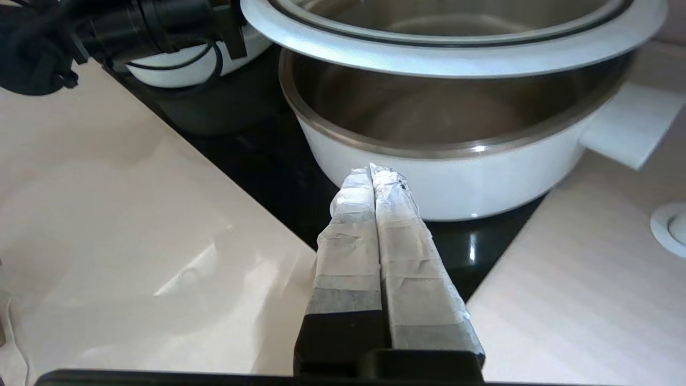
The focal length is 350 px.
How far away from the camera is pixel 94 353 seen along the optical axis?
0.33 m

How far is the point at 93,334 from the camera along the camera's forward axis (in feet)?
1.13

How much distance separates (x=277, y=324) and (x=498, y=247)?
215 millimetres

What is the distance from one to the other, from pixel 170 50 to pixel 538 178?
0.36 m

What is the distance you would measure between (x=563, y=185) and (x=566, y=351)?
0.524 ft

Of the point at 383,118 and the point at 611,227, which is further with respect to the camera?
the point at 383,118

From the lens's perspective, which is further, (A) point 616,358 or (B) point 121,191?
(B) point 121,191

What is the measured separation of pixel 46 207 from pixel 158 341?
12.35 inches

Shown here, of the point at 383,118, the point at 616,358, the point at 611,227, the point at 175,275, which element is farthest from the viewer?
the point at 383,118

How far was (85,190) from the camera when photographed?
48.0cm

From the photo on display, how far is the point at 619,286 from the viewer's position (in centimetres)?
27.7

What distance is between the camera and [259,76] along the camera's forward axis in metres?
0.55

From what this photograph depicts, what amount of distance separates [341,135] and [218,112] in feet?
1.02

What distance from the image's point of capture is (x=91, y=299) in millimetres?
370

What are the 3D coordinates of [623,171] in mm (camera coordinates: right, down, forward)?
(276, -22, 336)

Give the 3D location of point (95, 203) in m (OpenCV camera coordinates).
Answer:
(-0.336, 0.013, 0.459)

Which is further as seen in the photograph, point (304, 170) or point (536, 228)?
point (304, 170)

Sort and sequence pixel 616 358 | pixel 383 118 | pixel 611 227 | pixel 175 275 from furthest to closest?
pixel 383 118 > pixel 175 275 > pixel 611 227 > pixel 616 358

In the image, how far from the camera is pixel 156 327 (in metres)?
0.33

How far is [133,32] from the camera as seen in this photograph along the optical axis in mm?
299

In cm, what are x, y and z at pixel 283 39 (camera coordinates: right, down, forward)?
(-4.1, -10.3, 22.8)

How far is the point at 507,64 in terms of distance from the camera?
19.6 centimetres

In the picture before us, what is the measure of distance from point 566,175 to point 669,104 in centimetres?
10.1
